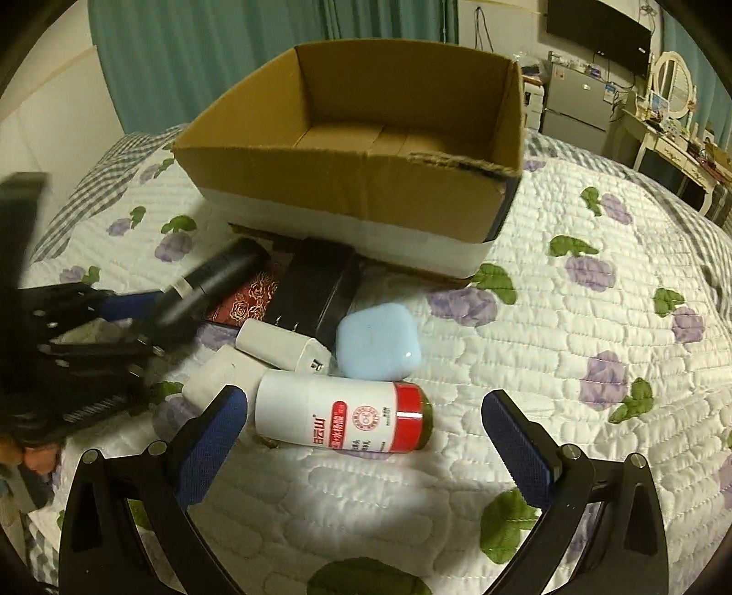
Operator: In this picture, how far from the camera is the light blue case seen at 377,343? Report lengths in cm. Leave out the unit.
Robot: 15.8
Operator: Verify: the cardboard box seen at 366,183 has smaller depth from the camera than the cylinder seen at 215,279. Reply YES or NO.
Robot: YES.
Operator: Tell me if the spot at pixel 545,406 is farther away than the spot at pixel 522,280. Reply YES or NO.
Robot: NO.
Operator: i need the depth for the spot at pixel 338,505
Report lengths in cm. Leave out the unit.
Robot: 9.9
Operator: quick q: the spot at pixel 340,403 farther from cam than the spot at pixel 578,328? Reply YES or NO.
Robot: NO.
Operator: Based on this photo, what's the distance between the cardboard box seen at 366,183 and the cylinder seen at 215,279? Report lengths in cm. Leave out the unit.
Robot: 12.2
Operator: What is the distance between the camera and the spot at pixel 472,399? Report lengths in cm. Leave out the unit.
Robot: 14.4
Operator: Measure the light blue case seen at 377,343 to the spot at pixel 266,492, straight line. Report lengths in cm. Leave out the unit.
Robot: 9.9
